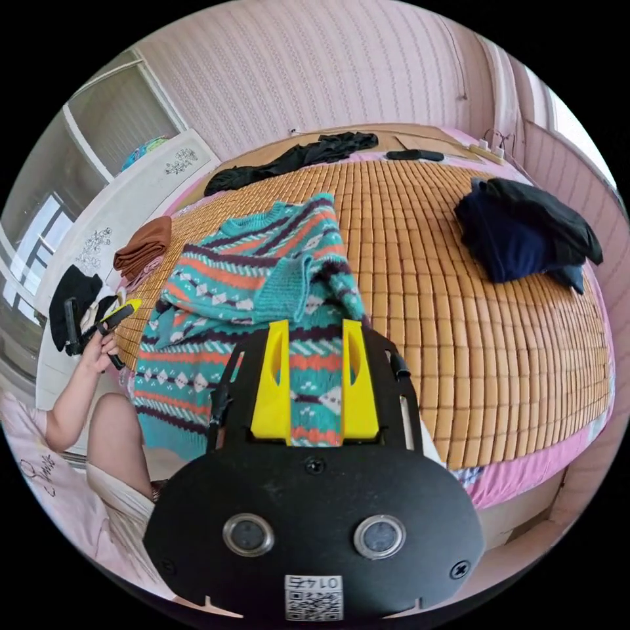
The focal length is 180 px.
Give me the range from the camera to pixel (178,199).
43.5in.
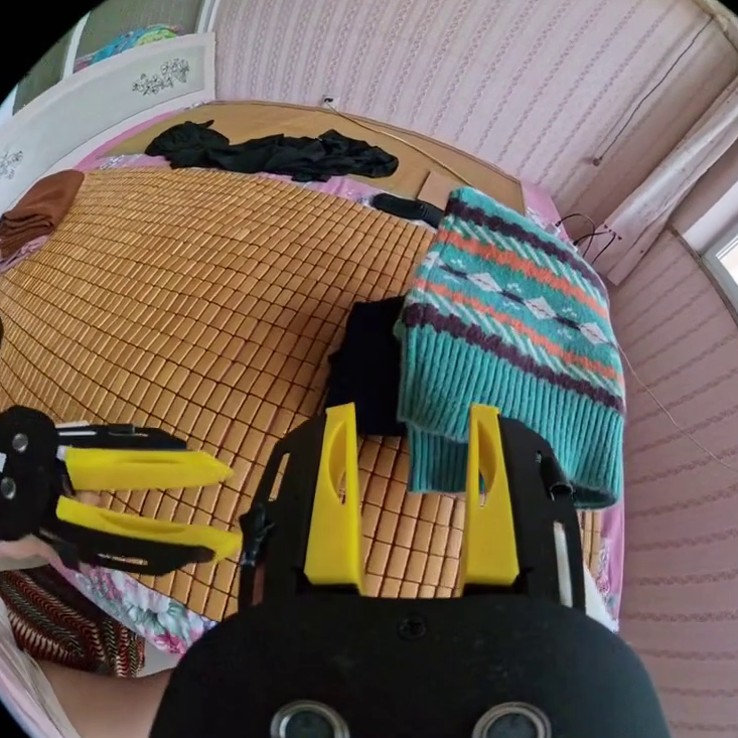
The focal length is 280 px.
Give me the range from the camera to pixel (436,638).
1.4in.
